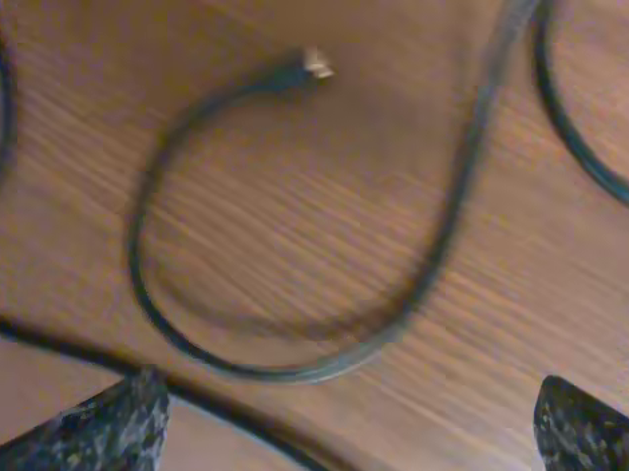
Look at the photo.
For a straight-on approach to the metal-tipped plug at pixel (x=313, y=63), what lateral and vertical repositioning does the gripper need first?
left 2.0 cm / up 5.9 cm

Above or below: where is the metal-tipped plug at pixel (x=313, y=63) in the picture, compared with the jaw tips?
above

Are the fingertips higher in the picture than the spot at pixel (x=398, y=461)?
yes

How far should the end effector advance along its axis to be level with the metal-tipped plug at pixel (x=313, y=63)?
12.7 cm

